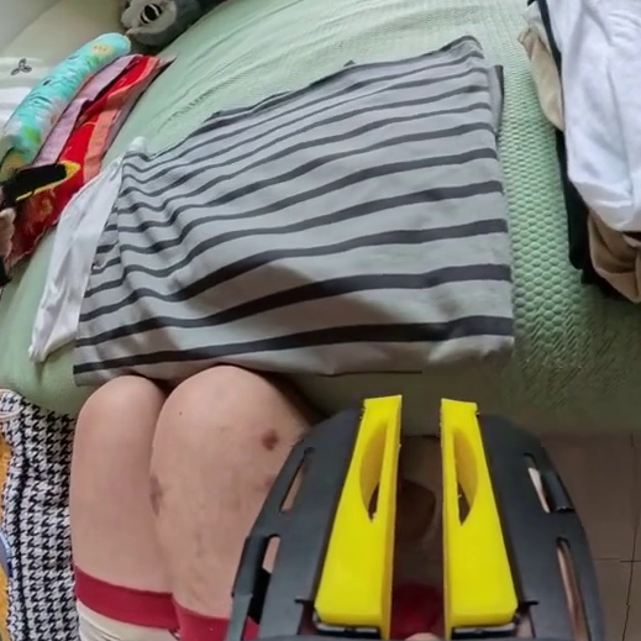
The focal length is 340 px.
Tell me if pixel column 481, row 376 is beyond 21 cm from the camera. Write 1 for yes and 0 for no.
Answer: 1
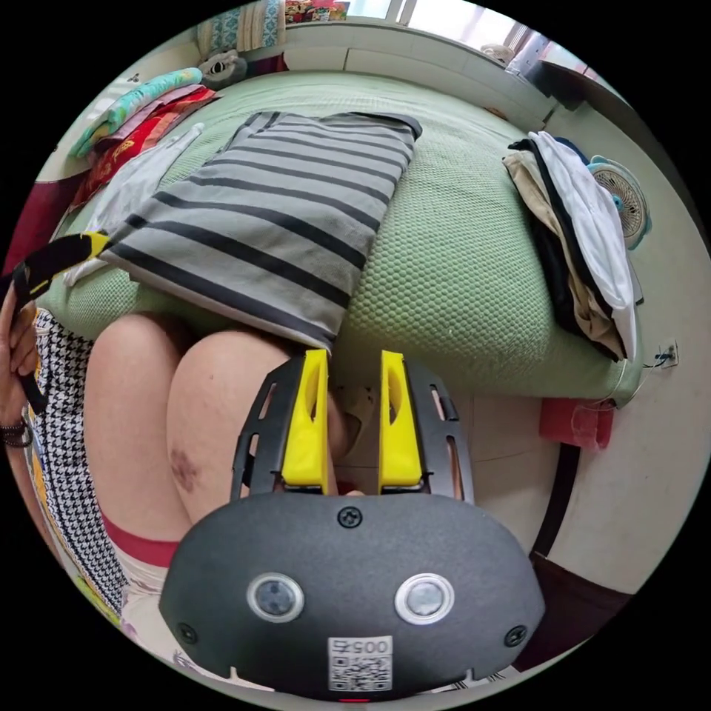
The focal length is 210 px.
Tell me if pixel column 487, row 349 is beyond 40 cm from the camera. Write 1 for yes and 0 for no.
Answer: 0
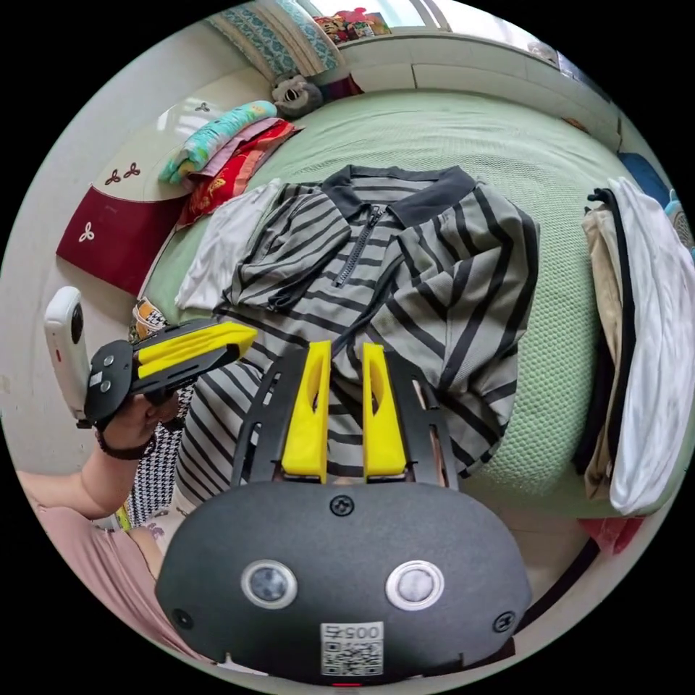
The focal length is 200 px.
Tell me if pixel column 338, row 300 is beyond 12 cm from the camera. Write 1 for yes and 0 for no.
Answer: 1
